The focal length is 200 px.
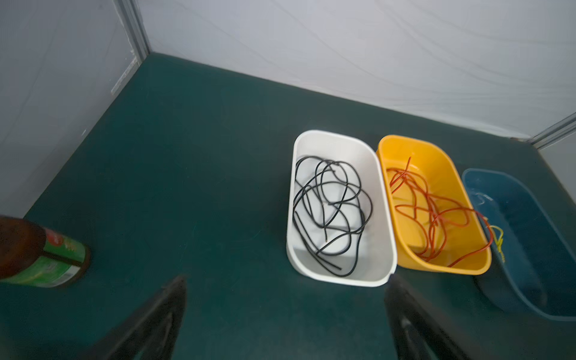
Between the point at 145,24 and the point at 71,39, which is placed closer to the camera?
the point at 71,39

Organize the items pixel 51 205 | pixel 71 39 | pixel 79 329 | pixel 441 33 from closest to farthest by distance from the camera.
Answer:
pixel 79 329 < pixel 51 205 < pixel 71 39 < pixel 441 33

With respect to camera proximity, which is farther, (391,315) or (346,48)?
(346,48)

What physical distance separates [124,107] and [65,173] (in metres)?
0.159

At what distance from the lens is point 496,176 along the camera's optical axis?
42.7 centimetres

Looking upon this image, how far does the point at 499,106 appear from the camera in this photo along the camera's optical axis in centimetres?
56.6

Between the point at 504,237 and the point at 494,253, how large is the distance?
14.8cm

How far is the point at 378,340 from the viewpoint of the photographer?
0.291 m

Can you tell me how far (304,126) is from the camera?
0.483 metres

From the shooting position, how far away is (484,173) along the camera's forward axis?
421 mm

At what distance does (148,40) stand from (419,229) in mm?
751

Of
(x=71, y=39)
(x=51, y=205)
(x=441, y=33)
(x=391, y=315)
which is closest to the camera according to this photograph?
(x=391, y=315)

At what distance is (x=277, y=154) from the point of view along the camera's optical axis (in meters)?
0.426

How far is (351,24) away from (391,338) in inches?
21.71

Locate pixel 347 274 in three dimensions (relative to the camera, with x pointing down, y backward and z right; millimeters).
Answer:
(149, -317, 100)

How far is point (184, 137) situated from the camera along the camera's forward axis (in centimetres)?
40.7

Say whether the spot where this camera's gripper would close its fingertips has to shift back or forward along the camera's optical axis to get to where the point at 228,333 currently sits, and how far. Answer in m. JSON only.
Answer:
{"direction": "forward", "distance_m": 0.171}

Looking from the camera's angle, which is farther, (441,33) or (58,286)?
(441,33)

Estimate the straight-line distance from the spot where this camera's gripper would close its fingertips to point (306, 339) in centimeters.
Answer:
24.6

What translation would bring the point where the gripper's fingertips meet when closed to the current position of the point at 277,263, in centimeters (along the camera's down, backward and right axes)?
(8.1, -22.4, -1.1)

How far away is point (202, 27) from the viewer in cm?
47.3

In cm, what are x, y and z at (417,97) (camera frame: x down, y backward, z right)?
(-20.1, -56.5, 37.6)

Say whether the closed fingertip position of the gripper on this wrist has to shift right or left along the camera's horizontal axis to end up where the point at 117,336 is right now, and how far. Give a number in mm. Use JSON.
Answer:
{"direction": "left", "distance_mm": 50}

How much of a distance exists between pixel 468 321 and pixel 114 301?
20.83 inches

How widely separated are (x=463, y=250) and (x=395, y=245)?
0.531 feet

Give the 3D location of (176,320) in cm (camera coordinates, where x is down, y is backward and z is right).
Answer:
(5.9, -8.5, -4.6)

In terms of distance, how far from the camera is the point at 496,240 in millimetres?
409
